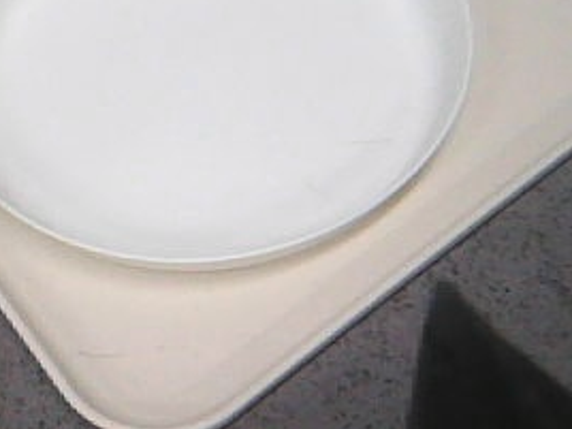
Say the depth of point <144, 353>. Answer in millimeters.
313 millimeters
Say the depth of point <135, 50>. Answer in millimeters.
375 millimeters
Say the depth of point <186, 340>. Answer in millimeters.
316 millimeters
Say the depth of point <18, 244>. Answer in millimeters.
332 millimeters
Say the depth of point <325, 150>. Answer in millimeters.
349 millimeters
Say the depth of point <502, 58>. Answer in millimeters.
373 millimeters
